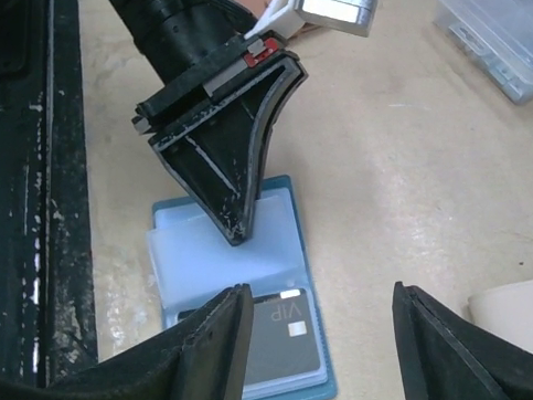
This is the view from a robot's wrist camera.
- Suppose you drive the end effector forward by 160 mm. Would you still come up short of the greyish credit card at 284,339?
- no
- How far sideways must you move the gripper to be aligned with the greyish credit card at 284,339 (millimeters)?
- left: 26 mm
